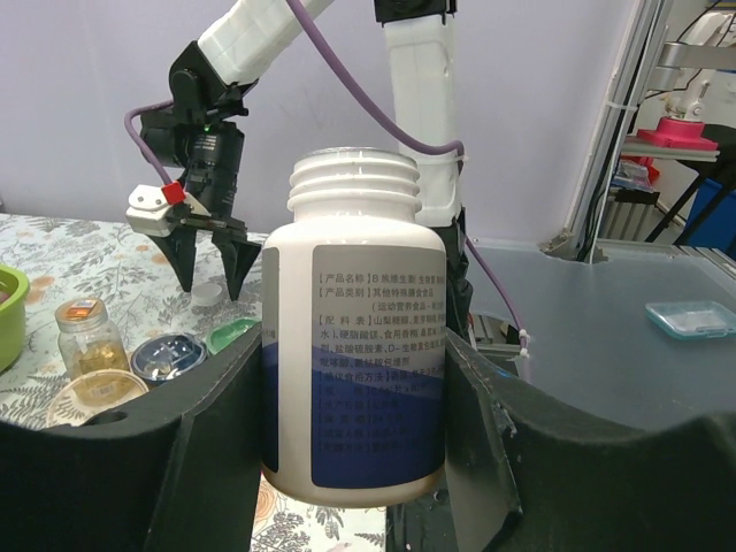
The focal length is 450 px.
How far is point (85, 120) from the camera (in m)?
0.741
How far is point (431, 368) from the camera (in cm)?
11.0
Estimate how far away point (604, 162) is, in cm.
68.7
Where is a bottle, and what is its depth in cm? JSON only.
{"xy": [353, 273], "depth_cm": 10.2}
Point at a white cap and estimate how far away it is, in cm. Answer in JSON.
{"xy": [205, 293], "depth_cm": 58.7}
